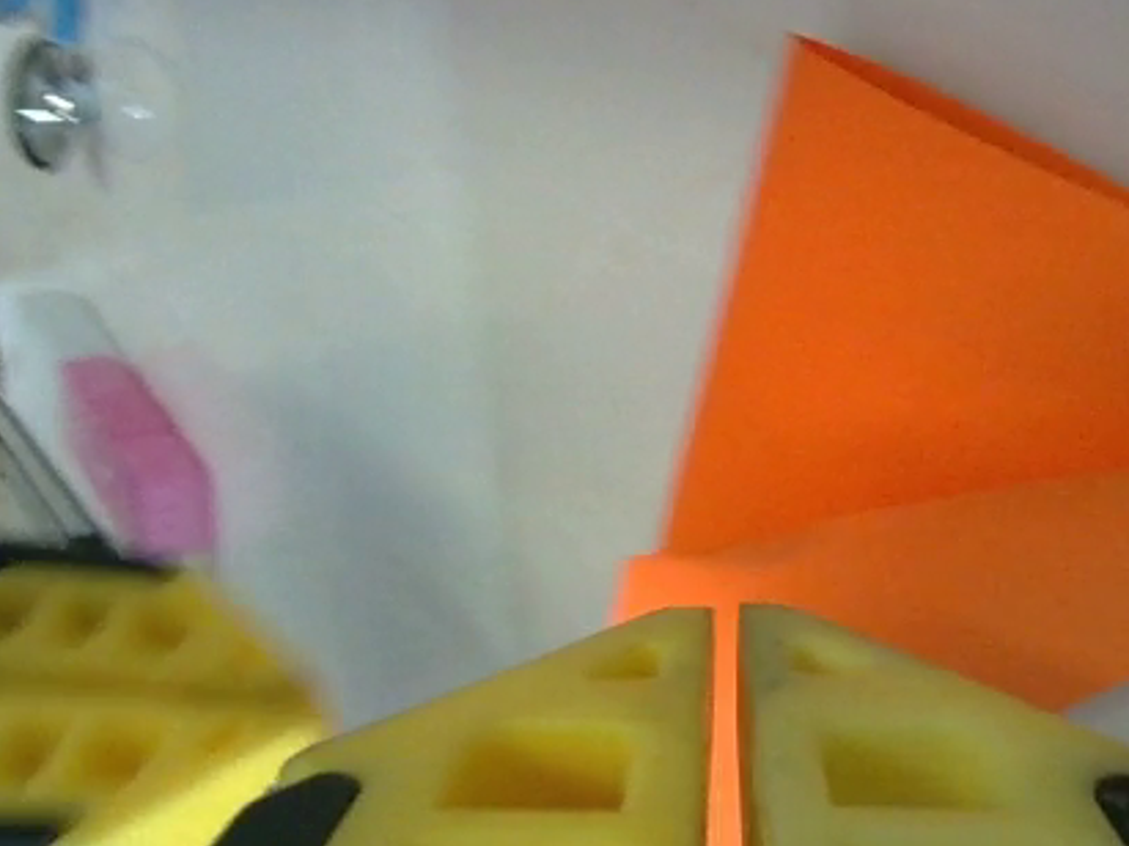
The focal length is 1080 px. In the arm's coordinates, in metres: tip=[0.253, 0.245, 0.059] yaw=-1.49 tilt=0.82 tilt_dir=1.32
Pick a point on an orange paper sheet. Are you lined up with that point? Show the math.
Orange paper sheet: at (1025, 432)
Going straight down, the gripper lands at: (1019, 498)
Offset right in the image ~ 0.000 m
Offset up in the image ~ 0.008 m
Image right, in the arm's axes = (cos(yaw), sin(yaw)) = (cos(-1.49), sin(-1.49)) = (0.081, -0.997)
Image up, in the arm's axes = (-sin(yaw), cos(yaw)) = (0.997, 0.081)
Move = offset right * image right + offset up * image up = 0.000 * (0.081, -0.997) + 0.008 * (0.997, 0.081) = (0.008, 0.001) m
Target = tip + move = (0.253, 0.245) + (0.008, 0.001) = (0.261, 0.246) m
Length of the move = sqrt(0.008**2 + 0.001**2) = 0.008 m
Lined up (within 0.02 m)? 0.008 < 0.02, so yes
